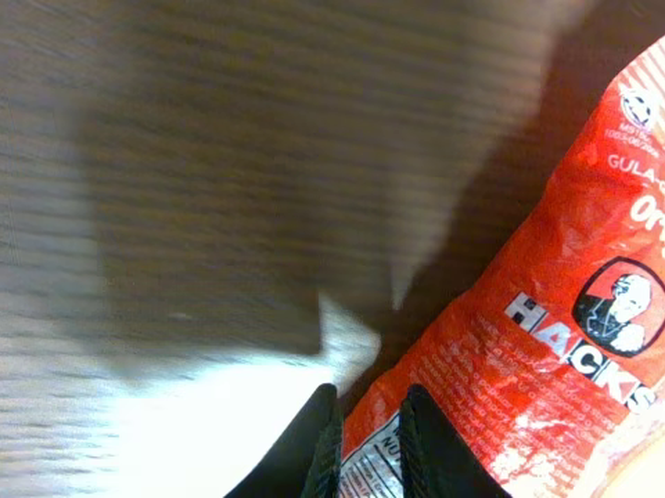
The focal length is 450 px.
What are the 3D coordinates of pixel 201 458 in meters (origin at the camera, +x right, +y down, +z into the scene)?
(-0.030, 0.049, 0.107)

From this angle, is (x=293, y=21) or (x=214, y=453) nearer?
(x=293, y=21)

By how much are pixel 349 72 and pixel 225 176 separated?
0.033 metres

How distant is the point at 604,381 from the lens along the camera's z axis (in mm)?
84

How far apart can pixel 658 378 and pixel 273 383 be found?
0.269ft

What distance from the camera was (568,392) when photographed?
3.32 inches

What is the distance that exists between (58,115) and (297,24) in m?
0.046

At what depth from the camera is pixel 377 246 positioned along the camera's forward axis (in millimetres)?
103

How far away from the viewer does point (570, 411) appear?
8.4cm

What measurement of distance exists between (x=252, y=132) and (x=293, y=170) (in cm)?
1.1

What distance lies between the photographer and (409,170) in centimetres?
10.0

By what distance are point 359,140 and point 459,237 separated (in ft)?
0.109

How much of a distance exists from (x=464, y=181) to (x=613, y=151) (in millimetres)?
31

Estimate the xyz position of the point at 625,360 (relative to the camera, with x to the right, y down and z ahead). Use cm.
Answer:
(5.8, 2.2, 8.5)

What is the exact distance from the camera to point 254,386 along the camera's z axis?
105mm

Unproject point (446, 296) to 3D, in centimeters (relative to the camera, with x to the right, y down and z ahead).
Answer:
(2.8, 1.2, 10.9)

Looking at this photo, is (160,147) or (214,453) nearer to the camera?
(160,147)

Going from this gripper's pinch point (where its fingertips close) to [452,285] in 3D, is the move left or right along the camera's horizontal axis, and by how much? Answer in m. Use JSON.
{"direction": "right", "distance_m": 0.023}

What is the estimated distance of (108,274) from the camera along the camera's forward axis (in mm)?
91

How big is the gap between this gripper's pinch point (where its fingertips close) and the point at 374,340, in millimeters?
18

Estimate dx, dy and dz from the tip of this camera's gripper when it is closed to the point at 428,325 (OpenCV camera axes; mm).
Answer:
(17, -15, 14)

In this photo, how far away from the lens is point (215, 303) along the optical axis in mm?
97

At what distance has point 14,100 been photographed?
0.263 ft

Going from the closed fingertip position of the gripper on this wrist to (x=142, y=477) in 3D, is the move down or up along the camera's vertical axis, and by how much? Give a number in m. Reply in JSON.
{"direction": "down", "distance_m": 0.018}
